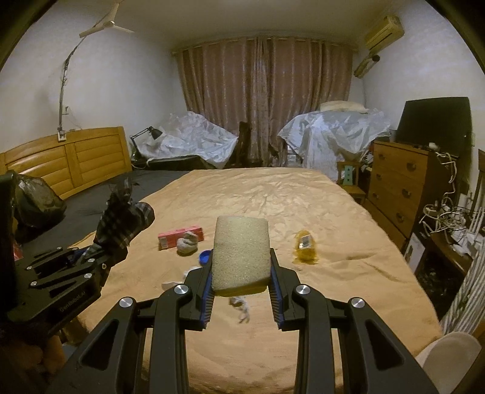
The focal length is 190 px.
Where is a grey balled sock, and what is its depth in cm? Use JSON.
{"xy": [188, 242], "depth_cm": 44.6}
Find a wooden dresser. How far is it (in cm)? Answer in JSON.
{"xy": [400, 184], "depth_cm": 97.4}
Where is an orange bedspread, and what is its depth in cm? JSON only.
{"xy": [273, 196], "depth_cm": 84.9}
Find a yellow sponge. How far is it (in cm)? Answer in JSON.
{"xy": [241, 252], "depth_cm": 10.3}
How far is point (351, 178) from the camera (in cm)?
176.5
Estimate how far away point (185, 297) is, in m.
0.073
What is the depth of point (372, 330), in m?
0.046
